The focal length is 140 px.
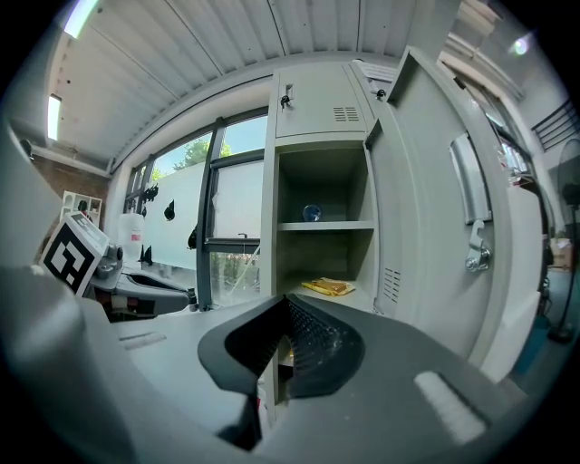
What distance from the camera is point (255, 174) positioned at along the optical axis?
1.180 meters

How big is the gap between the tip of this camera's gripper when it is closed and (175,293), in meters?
0.153

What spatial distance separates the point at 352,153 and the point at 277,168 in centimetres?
23.0

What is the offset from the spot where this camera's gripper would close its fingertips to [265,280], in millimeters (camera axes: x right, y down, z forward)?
(-50, 72, 210)

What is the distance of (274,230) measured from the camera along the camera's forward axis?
0.334 metres

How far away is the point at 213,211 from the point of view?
1.243m

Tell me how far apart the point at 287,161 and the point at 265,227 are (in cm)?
24.0

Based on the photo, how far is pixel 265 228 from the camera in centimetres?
32.7

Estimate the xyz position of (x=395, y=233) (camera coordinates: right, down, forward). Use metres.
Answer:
(0.196, 0.008, 0.214)

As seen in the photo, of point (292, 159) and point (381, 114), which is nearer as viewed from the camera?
point (381, 114)

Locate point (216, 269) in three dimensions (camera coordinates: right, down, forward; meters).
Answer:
(-0.714, 0.403, 1.230)

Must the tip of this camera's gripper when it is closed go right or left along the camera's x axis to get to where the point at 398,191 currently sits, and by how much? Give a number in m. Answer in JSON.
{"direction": "right", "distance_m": 0.189}

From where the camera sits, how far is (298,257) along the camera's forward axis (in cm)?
71.1

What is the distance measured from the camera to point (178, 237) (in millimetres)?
1346

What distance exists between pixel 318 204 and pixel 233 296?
1.136 m

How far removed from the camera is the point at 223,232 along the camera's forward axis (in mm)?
1203

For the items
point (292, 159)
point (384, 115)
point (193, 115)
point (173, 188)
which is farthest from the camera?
point (173, 188)

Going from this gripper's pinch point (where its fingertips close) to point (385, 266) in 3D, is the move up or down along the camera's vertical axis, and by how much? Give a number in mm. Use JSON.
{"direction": "down", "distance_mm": 27}

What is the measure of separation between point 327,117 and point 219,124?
1591mm

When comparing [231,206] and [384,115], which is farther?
[231,206]

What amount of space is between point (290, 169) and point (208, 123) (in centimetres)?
175.7

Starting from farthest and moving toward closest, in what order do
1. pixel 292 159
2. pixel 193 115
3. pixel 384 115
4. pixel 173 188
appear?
pixel 173 188 > pixel 193 115 > pixel 292 159 > pixel 384 115

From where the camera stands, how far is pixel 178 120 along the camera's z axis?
1.178 meters

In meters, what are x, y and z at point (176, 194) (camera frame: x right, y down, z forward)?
(-1.424, -0.437, 1.425)

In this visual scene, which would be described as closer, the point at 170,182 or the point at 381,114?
the point at 381,114

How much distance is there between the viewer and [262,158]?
1146mm

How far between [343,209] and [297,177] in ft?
0.982
